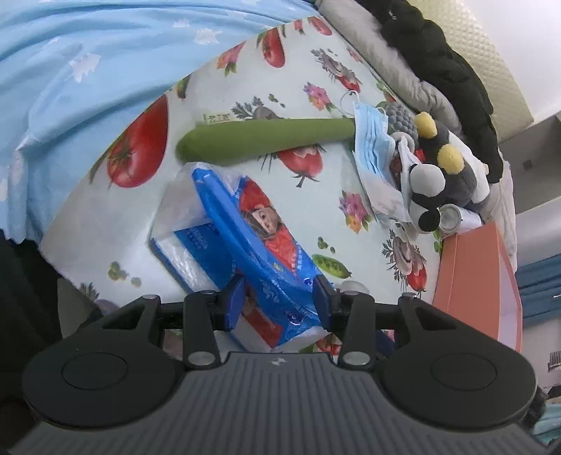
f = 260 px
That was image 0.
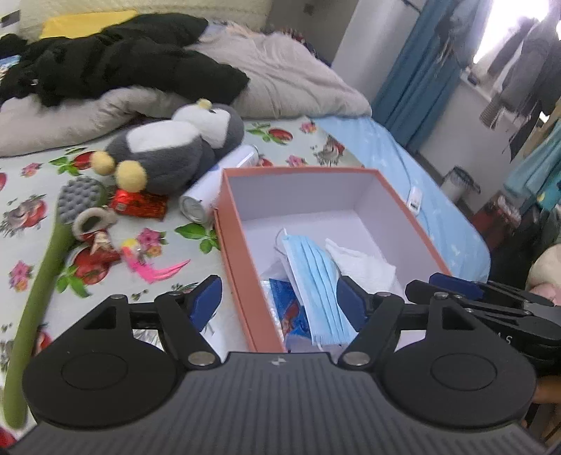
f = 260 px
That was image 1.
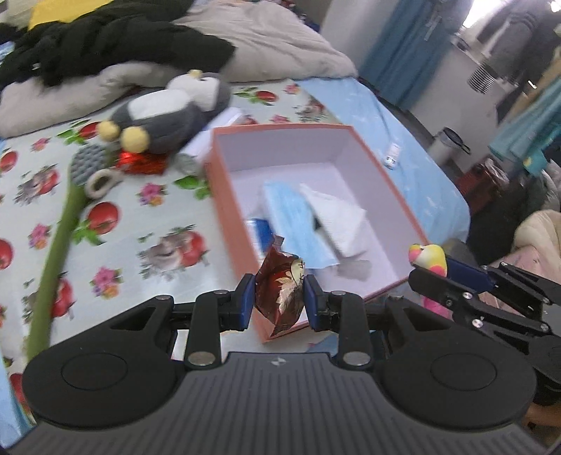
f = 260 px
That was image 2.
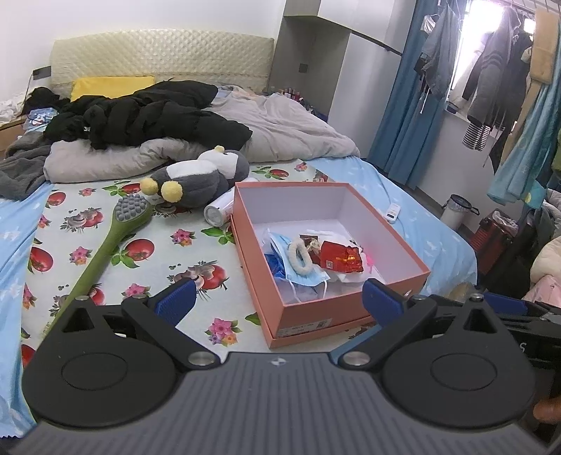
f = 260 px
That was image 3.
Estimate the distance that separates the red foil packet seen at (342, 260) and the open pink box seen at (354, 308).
Approximately 12.4 cm
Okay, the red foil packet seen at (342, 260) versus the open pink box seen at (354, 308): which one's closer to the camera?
The open pink box
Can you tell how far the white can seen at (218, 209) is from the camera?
Approximately 60.0 cm
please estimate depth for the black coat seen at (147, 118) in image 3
Approximately 74.5 cm
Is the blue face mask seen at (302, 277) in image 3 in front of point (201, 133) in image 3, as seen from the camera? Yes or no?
Yes
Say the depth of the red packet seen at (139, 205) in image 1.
Approximately 40.7 cm
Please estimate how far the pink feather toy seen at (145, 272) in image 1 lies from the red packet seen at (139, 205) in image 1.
Approximately 12.6 cm
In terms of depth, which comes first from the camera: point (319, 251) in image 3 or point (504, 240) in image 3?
Point (319, 251) in image 3
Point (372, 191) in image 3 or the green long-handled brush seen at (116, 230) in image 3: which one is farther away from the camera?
Point (372, 191) in image 3
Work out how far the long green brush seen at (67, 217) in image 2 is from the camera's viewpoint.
Approximately 35.2 cm
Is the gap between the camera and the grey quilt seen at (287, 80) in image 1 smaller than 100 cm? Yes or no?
Yes
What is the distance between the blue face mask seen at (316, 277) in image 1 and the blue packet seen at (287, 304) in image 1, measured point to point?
Approximately 6.2 cm
